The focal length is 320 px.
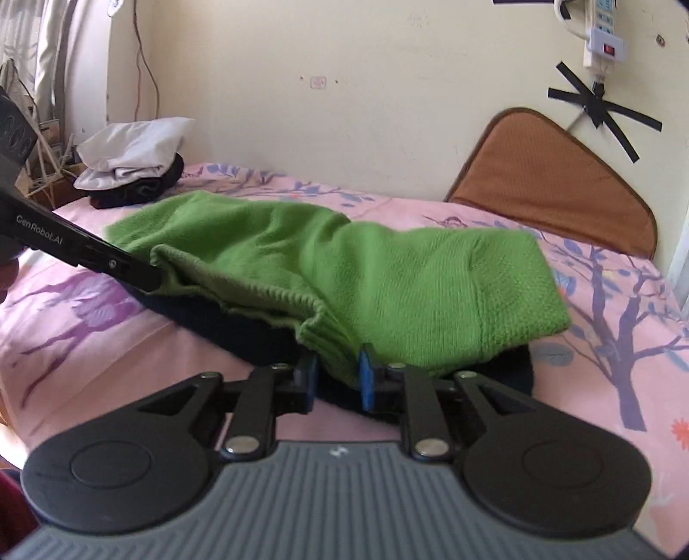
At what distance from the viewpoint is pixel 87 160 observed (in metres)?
0.418

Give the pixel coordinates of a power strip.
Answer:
(600, 34)

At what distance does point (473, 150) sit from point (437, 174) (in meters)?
0.077

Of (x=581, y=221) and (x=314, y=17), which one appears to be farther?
(x=314, y=17)

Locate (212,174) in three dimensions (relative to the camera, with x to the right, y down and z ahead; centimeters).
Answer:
(-31.9, -26.9, 74.5)

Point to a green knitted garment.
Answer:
(387, 280)

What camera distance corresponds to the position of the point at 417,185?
52.7cm

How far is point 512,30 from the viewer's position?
1.080 ft

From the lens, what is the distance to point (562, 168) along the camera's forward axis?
0.380 m

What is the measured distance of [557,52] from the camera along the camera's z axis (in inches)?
12.18

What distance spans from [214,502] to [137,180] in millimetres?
586

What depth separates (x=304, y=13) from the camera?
467 mm

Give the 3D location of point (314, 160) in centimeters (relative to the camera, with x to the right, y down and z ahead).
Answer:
(-4.7, -23.6, 60.2)

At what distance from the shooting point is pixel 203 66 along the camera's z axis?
0.624 meters

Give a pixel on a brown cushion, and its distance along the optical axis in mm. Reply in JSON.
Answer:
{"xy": [550, 181], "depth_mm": 397}

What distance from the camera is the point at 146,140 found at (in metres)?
0.489

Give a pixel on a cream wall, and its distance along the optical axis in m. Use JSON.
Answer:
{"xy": [344, 107], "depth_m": 0.526}

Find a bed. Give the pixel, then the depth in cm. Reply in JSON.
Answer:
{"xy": [581, 344], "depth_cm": 22.4}

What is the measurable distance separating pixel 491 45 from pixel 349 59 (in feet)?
0.826

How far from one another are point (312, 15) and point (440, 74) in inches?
11.13

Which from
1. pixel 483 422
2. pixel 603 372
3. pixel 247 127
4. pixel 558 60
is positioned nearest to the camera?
pixel 483 422

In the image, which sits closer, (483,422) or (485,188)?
(483,422)
